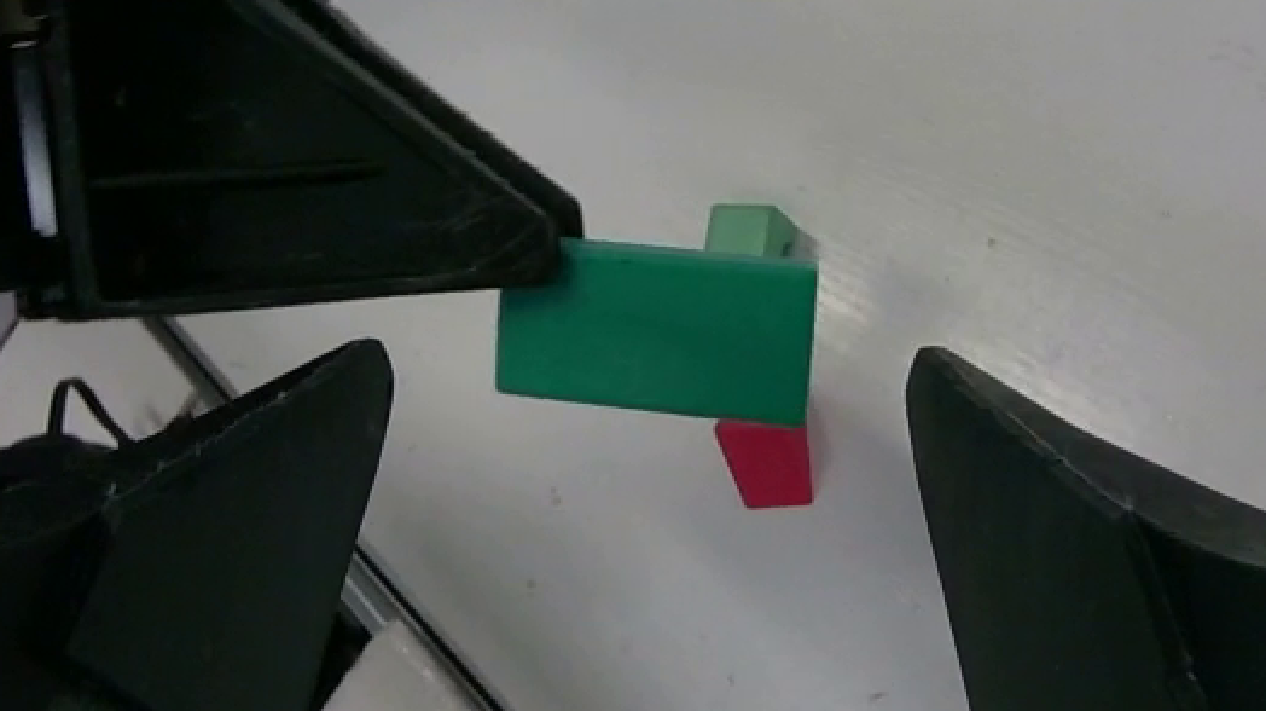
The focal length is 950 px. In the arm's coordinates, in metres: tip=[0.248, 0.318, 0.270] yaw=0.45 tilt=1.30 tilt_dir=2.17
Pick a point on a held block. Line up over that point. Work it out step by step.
Held block: at (660, 330)
Going straight down, the gripper lands at: (734, 411)
Offset right in the image ≈ -0.010 m
Offset up in the image ≈ 0.015 m
Image right, in the arm's axes = (cos(yaw), sin(yaw)) = (cos(0.45), sin(0.45)) = (0.900, 0.435)
Image up, in the arm's axes = (-sin(yaw), cos(yaw)) = (-0.435, 0.900)
Move = offset right * image right + offset up * image up = -0.010 * (0.900, 0.435) + 0.015 * (-0.435, 0.900) = (-0.016, 0.009) m
New position = tip + move = (0.248, 0.318) + (-0.016, 0.009) = (0.232, 0.327) m
Length of the move = sqrt((-0.016)^2 + 0.009^2) = 0.018 m
Lined up before the move (within 0.02 m)? 0.018 < 0.02, so yes
